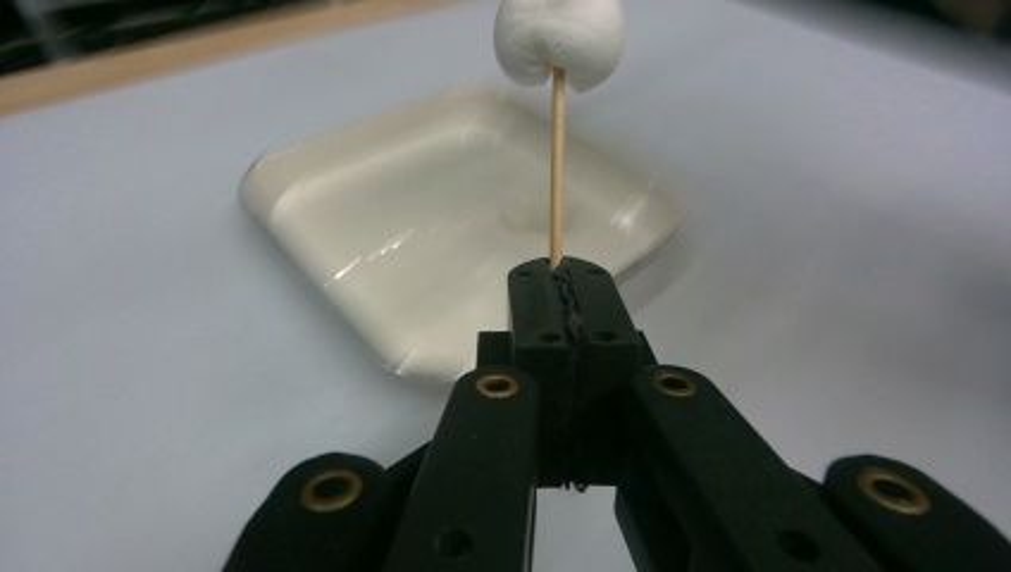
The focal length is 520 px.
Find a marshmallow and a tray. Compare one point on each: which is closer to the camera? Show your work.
Marshmallow: pixel (563, 34), depth ≈ 11.2 cm
Tray: pixel (399, 203), depth ≈ 23.7 cm
Compare the depths: 11.2 < 23.7
Closer to the camera: marshmallow
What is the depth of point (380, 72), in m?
0.326
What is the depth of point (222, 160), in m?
0.253
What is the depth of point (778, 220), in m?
0.253
